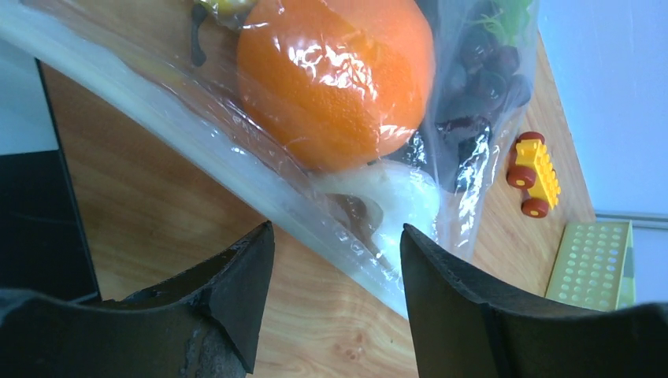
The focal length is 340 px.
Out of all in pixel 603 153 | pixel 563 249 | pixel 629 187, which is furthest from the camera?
pixel 629 187

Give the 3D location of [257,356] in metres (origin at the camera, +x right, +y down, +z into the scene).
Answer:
(-0.039, 0.077, 0.158)

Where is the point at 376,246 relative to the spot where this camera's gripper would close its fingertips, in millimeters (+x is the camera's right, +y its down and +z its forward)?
(20, 11, 26)

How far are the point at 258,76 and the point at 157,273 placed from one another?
81 mm

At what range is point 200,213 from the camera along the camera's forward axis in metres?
0.137

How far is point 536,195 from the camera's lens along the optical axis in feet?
1.292

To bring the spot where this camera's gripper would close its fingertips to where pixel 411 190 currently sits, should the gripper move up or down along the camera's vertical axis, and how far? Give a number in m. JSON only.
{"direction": "up", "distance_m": 0.018}

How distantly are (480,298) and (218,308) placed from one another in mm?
59

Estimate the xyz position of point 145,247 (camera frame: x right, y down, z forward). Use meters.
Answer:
(-0.071, 0.020, 0.123)

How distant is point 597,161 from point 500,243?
0.443 m

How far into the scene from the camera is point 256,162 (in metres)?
0.126

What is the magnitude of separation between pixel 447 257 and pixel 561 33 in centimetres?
49.0

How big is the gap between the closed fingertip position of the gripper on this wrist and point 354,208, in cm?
1.8

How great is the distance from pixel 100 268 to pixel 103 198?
2.4 cm

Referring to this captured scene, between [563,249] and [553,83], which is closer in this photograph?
[553,83]

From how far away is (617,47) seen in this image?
44.1 cm

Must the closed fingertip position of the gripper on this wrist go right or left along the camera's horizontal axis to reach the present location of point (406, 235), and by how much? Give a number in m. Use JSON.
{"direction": "right", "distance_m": 0.027}

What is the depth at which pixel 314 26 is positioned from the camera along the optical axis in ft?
0.351

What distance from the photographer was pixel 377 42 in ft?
0.378

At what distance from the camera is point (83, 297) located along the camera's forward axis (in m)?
0.080

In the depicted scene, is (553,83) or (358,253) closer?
(358,253)

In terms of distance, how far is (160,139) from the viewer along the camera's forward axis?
0.410 ft

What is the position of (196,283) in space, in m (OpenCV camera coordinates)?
(-0.035, 0.022, 0.083)

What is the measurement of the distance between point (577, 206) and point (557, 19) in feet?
1.179

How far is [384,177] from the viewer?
15.4 cm

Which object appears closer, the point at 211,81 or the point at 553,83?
the point at 211,81

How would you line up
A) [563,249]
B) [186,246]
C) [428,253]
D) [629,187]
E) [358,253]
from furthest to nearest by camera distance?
1. [629,187]
2. [563,249]
3. [358,253]
4. [186,246]
5. [428,253]
